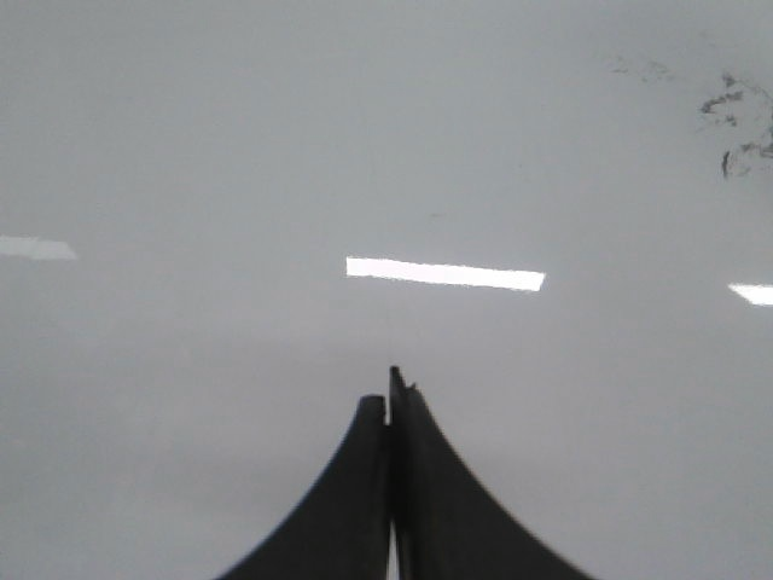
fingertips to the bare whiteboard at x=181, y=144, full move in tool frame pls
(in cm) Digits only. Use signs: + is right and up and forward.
[-11.6, 2.3, 23.5]

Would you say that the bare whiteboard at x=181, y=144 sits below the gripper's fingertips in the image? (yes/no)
no

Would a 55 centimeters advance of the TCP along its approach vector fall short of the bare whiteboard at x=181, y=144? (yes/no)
no

